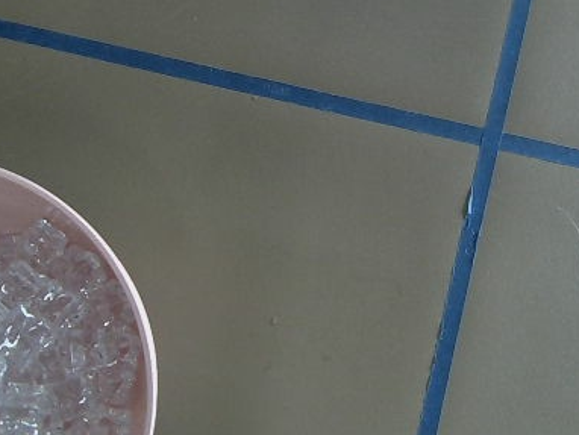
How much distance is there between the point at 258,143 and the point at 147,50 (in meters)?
0.082

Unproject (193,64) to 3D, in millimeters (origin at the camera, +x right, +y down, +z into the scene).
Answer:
(-54, -87, 398)

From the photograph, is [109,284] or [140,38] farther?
[140,38]

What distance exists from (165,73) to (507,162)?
0.652ft

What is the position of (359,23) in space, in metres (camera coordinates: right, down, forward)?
(0.040, -0.110, 0.397)

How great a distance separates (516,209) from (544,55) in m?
0.090

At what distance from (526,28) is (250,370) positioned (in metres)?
0.248

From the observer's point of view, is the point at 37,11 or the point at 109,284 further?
the point at 37,11

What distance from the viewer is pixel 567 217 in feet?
1.272

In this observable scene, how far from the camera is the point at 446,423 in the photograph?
0.383 m

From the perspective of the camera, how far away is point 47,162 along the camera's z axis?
1.303 ft

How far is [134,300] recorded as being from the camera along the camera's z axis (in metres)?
0.297

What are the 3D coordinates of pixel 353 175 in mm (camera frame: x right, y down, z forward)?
(36, -24, 392)

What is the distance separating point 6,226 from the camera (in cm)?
36.0

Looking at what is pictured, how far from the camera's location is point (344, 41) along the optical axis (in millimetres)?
397

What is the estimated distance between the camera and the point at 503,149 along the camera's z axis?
1.282 feet

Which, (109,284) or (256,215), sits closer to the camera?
(109,284)

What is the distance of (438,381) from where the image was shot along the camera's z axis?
0.385 meters

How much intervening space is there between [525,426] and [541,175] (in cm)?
14.0

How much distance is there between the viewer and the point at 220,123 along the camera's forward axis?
39.6 cm

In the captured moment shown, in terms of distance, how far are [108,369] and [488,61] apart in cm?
26.4
